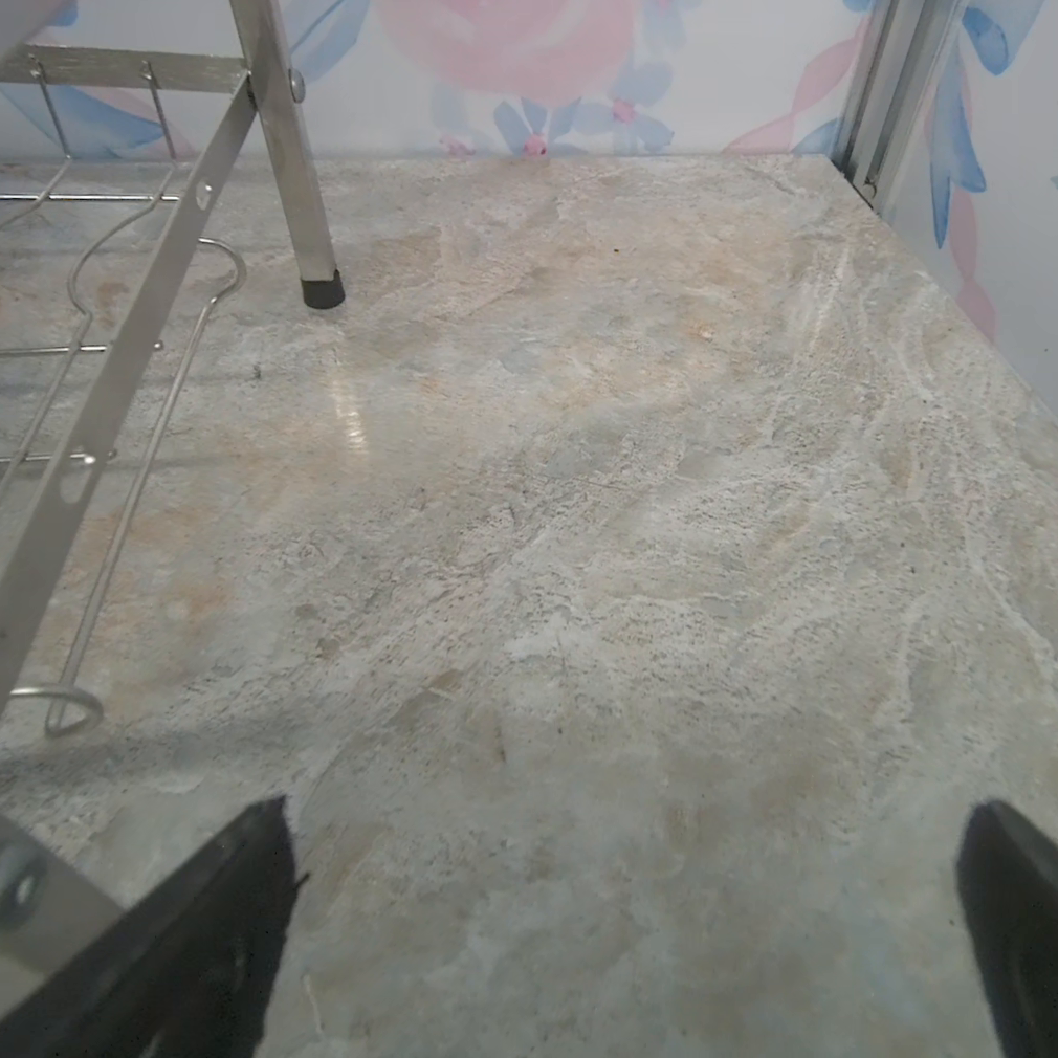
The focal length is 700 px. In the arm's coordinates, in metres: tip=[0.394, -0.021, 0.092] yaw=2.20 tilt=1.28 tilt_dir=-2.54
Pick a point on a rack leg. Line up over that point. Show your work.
Rack leg: at (289, 162)
Going straight down, the gripper lands at: (586, 986)
Error right in the image ~ -0.117 m
Error up in the image ~ 0.215 m
Image right, in the arm's axes = (cos(yaw), sin(yaw)) = (cos(2.20), sin(2.20)) = (-0.589, 0.808)
Image up, in the arm's axes = (-sin(yaw), cos(yaw)) = (-0.808, -0.589)
Move = error right * image right + error up * image up = -0.117 * (-0.589, 0.808) + 0.215 * (-0.808, -0.589) = (-0.105, -0.221) m
Target = tip + move = (0.394, -0.021) + (-0.105, -0.221) = (0.289, -0.242) m
Length of the move = sqrt((-0.105)**2 + (-0.221)**2) = 0.245 m
Already lined up (within 0.02 m)? 0.245 >= 0.02, so no
